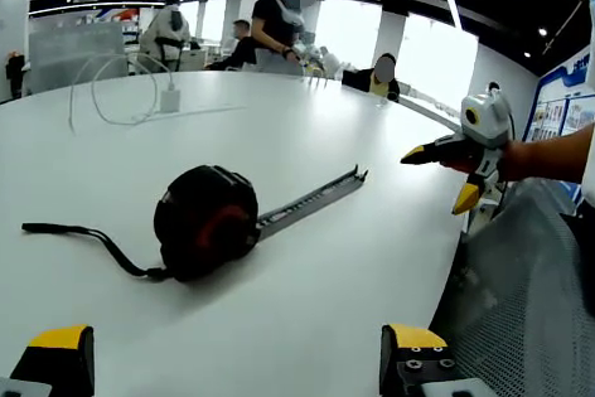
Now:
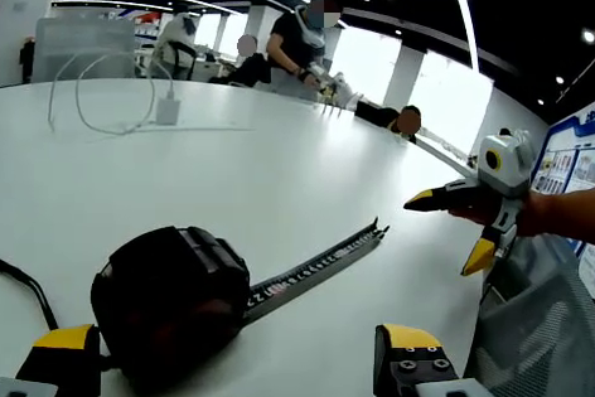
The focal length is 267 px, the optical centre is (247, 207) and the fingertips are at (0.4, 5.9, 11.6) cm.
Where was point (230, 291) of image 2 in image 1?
[245, 201]
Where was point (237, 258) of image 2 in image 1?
[247, 181]
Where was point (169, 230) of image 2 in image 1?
[203, 166]
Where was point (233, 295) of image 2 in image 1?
[248, 206]
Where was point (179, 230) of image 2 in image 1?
[209, 166]
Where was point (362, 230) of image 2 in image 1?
[345, 174]
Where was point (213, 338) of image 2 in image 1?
[236, 242]
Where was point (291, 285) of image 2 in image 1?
[289, 214]
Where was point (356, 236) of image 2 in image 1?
[339, 179]
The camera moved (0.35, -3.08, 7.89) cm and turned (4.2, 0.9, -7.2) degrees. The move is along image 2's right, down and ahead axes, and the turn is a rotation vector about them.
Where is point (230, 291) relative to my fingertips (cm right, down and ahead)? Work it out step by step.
Match in image 1: (245, 201)
Lens distortion: small
With the camera's turn undone = (245, 201) rotated by (-4.2, -0.9, 7.2) degrees = (240, 220)
Disparity in y = 220 − 291 = -71 px
Pixels from centre = 220 − 207 = 13 px
Depth = (focal length × move down − pixels from centre × move ahead) ÷ disparity = (267 × (-3.08) − 13 × 7.89) ÷ (-71) = (-822.36 − 102.57) ÷ (-71) = -924.93 ÷ (-71) = 13.0 cm
Right of the camera = (x − centre x) × depth ÷ focal length = (230 − 247) × 13.0 ÷ 267 = -0.8 cm
Down from the camera = (y − centre y) × depth ÷ focal length = (291 − 207) × 13.0 ÷ 267 = 4.1 cm
Offset = (right, down, depth) − fingertips = (-0.8, 4.1, 13.0) − (0.4, 5.9, 11.6) = (-1.2, -1.8, 1.4) cm
Would closing now pinch that exact spot? maybe
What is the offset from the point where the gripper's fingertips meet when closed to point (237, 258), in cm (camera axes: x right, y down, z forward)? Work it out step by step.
Match in image 1: (247, 181)
Lens distortion: small
With the camera's turn undone = (247, 181) rotated by (-4.2, -0.9, 7.2) degrees = (245, 201)
Disparity in y = 201 − 258 = -57 px
Pixels from centre = 201 − 207 = -6 px
Depth = (focal length × move down − pixels from centre × move ahead) ÷ disparity = (267 × (-3.08) − (-6) × 7.89) ÷ (-57) = (-822.36 − (-47.34)) ÷ (-57) = -775.02 ÷ (-57) = 13.6 cm
Right of the camera = (x − centre x) × depth ÷ focal length = (237 − 247) × 13.6 ÷ 267 = -0.5 cm
Down from the camera = (y − centre y) × depth ÷ focal length = (258 − 207) × 13.6 ÷ 267 = 2.6 cm
Offset = (right, down, depth) − fingertips = (-0.5, 2.6, 13.6) − (0.4, 5.9, 11.6) = (-0.9, -3.3, 2.0) cm
Would closing now pinch that exact spot? no
